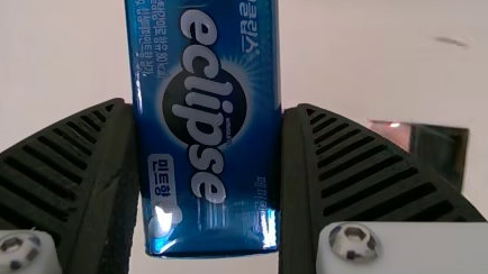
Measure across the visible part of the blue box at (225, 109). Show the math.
True size ≈ 3.8 cm
Opposite edges: (133, 114), (281, 107)
Apparent size = √((281 − 133)² + (114 − 107)²) = 148 px
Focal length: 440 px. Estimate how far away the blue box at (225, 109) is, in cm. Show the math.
Distance from the camera = focal length × true size ÷ apparent size = 440 × 3.8 ÷ 148 = 11.3 cm
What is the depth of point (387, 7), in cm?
28.1
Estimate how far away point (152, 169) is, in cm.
11.4
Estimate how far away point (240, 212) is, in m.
0.115
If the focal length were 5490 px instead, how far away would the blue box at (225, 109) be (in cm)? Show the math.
Distance from the camera = focal length × true size ÷ apparent size = 5490 × 3.8 ÷ 148 = 141.0 cm
